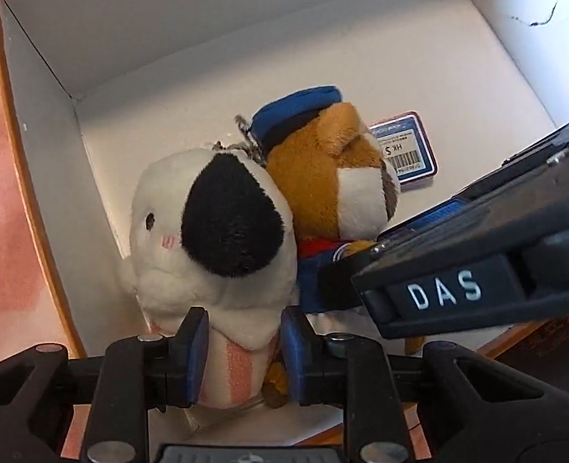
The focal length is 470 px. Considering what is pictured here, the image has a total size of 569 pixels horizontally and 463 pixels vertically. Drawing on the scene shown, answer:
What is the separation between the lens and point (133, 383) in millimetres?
80

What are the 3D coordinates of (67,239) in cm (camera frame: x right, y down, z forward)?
(-7.4, 0.3, 14.7)

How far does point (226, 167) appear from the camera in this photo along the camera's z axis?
170mm

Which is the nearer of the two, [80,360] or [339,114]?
[80,360]

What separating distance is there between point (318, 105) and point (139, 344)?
13.5cm

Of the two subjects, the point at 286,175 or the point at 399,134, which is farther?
the point at 399,134

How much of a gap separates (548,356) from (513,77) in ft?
0.620

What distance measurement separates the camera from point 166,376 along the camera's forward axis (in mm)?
94

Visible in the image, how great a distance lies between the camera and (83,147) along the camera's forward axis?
0.242 m

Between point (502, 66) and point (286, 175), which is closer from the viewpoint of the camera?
point (286, 175)

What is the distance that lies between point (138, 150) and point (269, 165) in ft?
0.301

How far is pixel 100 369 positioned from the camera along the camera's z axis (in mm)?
84

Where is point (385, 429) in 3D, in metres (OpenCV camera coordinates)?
(0.017, 0.032, 0.069)

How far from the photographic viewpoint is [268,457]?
6.2 cm

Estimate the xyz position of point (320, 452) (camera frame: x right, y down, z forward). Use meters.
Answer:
(0.006, 0.033, 0.064)

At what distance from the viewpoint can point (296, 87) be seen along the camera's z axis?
26.3 cm

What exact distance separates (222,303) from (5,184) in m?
0.144

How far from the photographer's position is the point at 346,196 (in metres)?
0.180

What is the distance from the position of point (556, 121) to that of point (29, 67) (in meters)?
0.310

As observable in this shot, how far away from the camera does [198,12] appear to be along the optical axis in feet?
0.777

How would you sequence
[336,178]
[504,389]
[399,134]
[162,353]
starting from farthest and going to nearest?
[399,134] → [336,178] → [162,353] → [504,389]

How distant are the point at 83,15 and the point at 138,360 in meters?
0.185

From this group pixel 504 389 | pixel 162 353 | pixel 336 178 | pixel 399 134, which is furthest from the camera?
pixel 399 134
